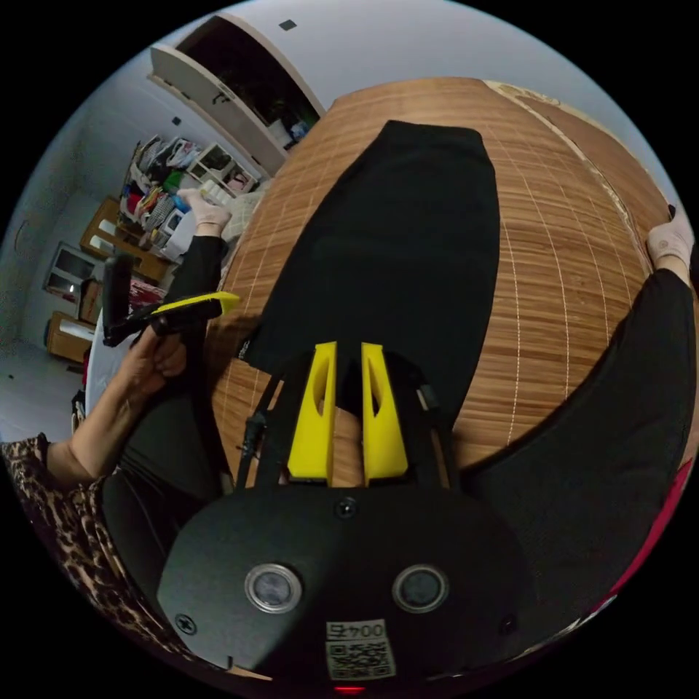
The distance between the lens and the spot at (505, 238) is 206 mm.
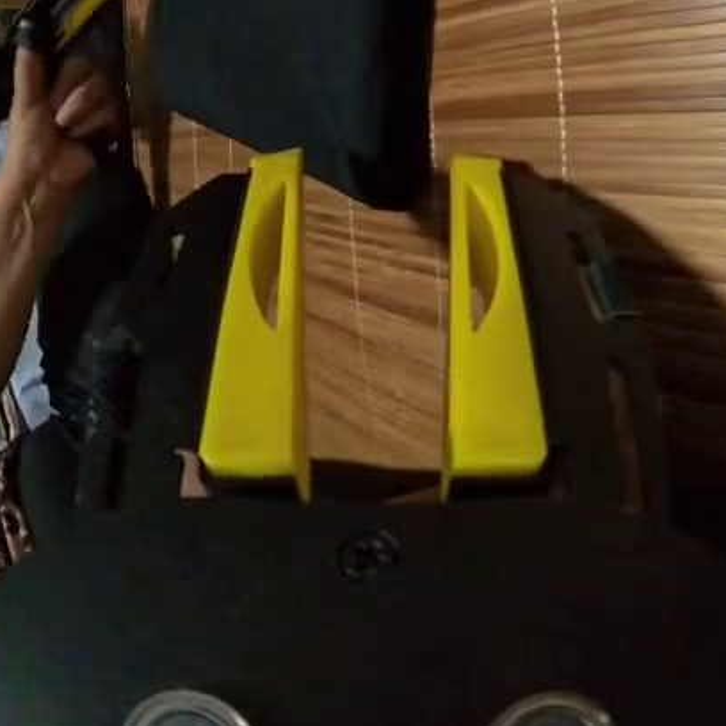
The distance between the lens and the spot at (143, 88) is 469 mm.
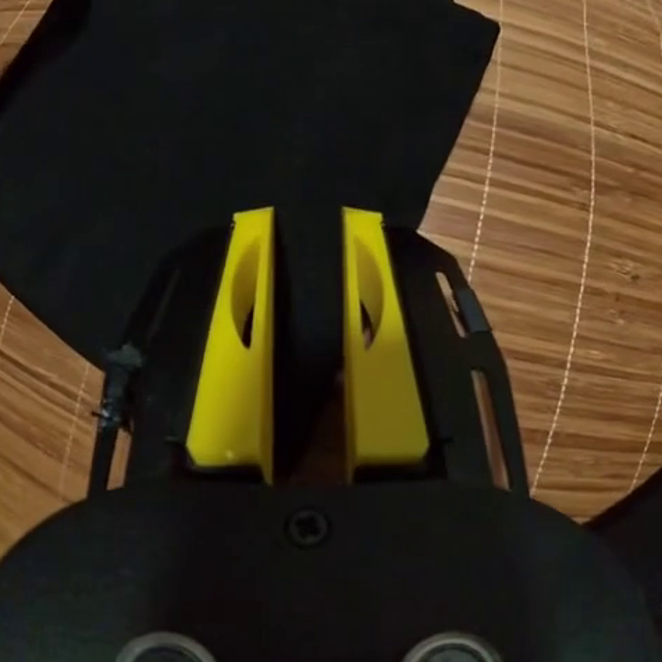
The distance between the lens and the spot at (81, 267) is 210 mm.
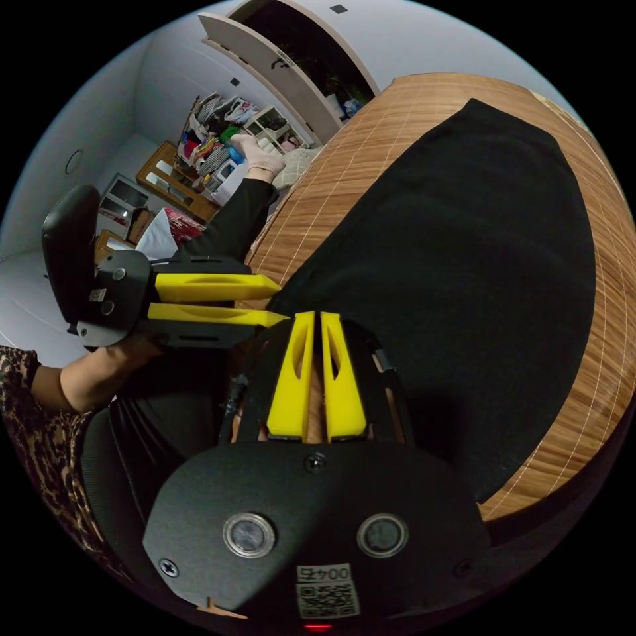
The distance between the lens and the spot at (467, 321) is 134 mm.
